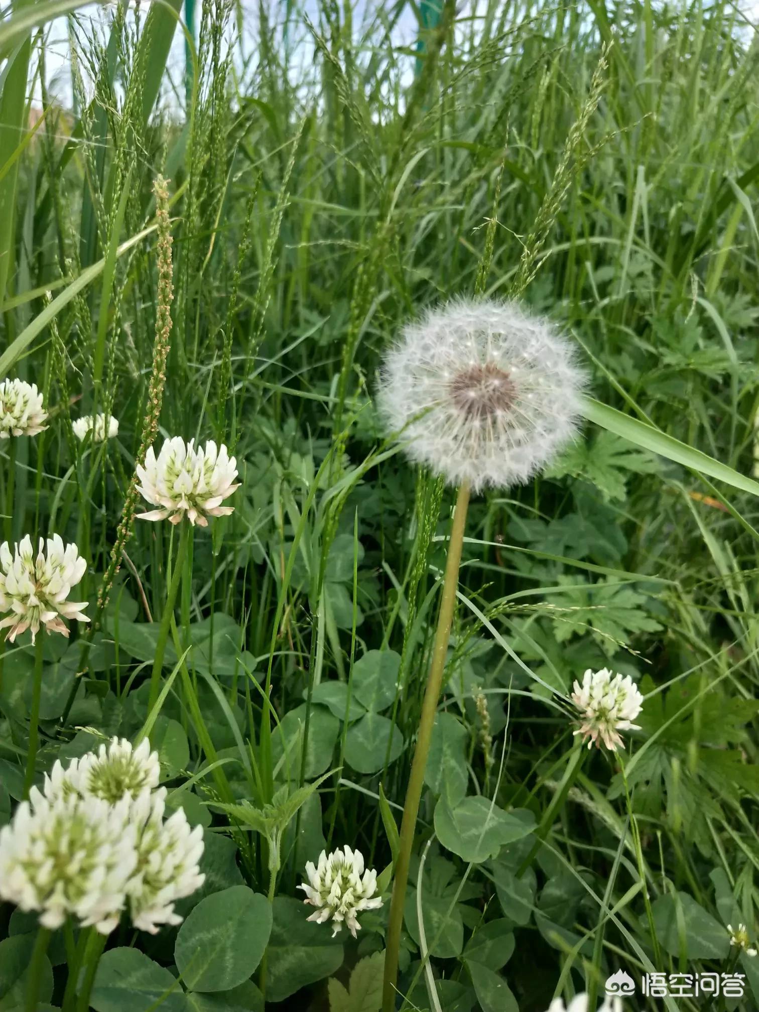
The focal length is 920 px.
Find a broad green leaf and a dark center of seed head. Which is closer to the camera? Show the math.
Broad green leaf: at (477, 828), depth ≈ 23.5 cm
Dark center of seed head: at (483, 391), depth ≈ 20.8 cm
Comparison: 20.8 < 23.5
Answer: dark center of seed head
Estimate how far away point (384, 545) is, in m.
0.320
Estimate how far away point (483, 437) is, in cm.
20.7
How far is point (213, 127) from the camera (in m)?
0.250
